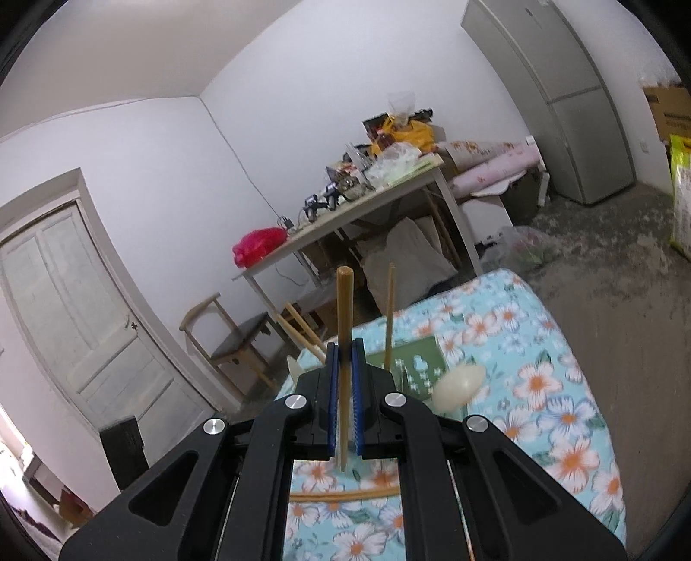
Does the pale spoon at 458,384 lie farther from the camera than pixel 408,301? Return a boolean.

false

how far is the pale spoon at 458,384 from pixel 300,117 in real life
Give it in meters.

2.51

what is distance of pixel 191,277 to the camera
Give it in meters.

1.68

